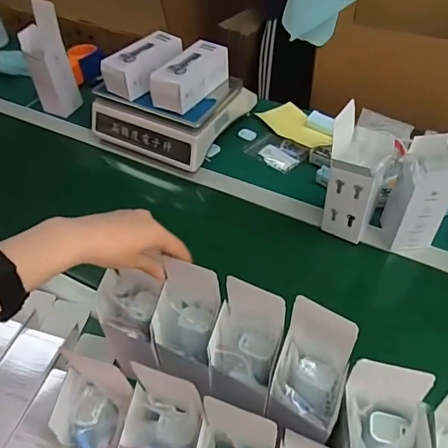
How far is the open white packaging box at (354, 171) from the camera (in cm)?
72.5
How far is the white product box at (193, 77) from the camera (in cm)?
90.4
